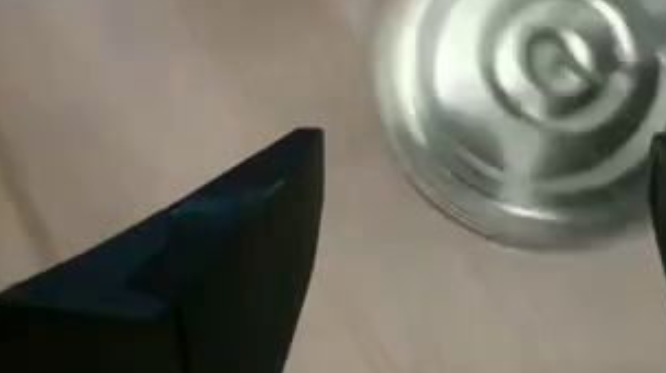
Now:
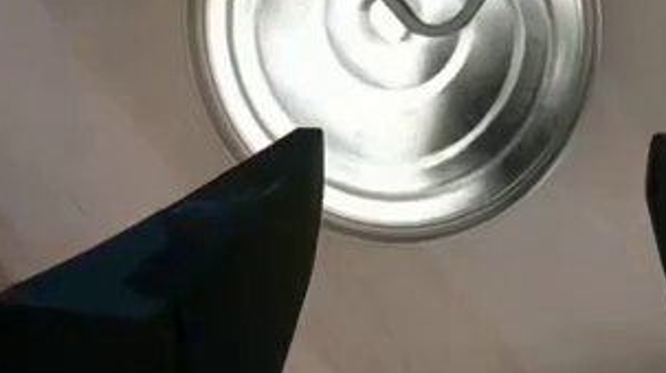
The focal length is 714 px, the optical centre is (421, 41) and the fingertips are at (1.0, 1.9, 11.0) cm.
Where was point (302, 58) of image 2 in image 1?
[460, 75]
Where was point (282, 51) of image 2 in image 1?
[445, 66]
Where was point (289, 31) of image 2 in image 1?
[456, 50]
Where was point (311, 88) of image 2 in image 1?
[461, 102]
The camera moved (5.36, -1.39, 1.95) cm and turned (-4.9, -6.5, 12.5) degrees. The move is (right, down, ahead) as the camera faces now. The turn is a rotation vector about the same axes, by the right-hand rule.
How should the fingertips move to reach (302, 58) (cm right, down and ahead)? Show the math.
Match in image 1: (460, 75)
Lens distortion: small
Corrected for the turn = (460, 75) rotated by (4.9, 6.5, -12.5) degrees = (541, -4)
Parallax in x = 541 - 302 = 239 px
Pixels from centre = 541 - 421 = 120 px
Depth = (focal length × move right - pixels from centre × move ahead) / parallax = (714 × 5.36 - 120 × 1.95) / 239 = (3827.04 - 234) / 239 = 3593.04 / 239 = 15.0 cm
Right of the camera = (x - centre x) × depth / focal length = (302 - 421) × 15.0 / 714 = -2.5 cm
Down from the camera = (y - centre y) × depth / focal length = (58 - 41) × 15.0 / 714 = 0.4 cm
Offset = (right, down, depth) - fingertips = (-2.5, 0.4, 15.0) - (1.0, 1.9, 11.0) = (-3.5, -1.5, 4.0) cm
Would closing now pinch that exact spot? no
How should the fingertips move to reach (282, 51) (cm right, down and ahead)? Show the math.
Match in image 1: (445, 66)
Lens distortion: small
Corrected for the turn = (445, 66) rotated by (4.9, 6.5, -12.5) degrees = (524, -9)
Parallax in x = 524 - 282 = 242 px
Pixels from centre = 524 - 421 = 103 px
Depth = (focal length × move right - pixels from centre × move ahead) / parallax = (714 × 5.36 - 103 × 1.95) / 242 = (3827.04 - 200.85) / 242 = 3626.19 / 242 = 15.0 cm
Right of the camera = (x - centre x) × depth / focal length = (282 - 421) × 15.0 / 714 = -2.9 cm
Down from the camera = (y - centre y) × depth / focal length = (51 - 41) × 15.0 / 714 = 0.2 cm
Offset = (right, down, depth) - fingertips = (-2.9, 0.2, 15.0) - (1.0, 1.9, 11.0) = (-3.9, -1.7, 4.0) cm
Would closing now pinch that exact spot? no
